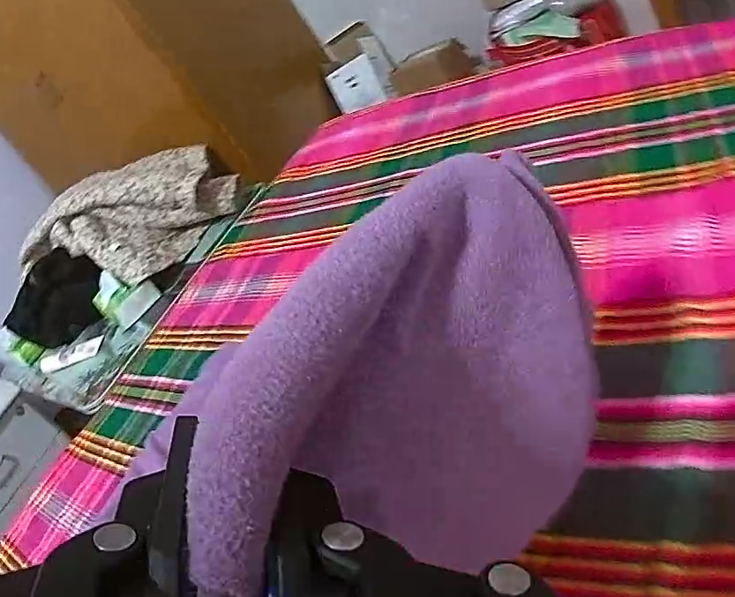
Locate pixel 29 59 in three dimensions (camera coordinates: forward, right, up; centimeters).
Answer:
(111.2, -84.9, 64.2)

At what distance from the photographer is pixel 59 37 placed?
3.395 feet

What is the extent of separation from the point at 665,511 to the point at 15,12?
4.937ft

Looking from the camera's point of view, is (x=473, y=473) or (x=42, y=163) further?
(x=42, y=163)

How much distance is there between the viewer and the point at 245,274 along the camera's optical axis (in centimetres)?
56.9

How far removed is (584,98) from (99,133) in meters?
1.236

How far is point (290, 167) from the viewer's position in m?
0.726

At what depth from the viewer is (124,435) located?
0.455 m

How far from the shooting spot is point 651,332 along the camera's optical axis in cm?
28.2

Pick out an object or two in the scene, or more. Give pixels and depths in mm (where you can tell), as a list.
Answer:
- cluttered side table [109,369]
- purple garment [410,358]: 137 mm

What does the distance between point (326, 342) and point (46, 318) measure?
1.078 metres

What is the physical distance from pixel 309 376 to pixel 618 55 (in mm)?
576

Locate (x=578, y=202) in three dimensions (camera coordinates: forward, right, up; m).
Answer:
(0.390, 0.165, 0.070)

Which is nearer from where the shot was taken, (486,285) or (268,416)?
(268,416)

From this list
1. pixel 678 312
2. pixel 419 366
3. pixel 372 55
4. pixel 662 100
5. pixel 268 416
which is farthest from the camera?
pixel 372 55

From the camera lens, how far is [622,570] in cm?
20.1

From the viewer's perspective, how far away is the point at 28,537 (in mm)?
396

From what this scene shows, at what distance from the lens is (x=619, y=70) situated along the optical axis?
0.491m
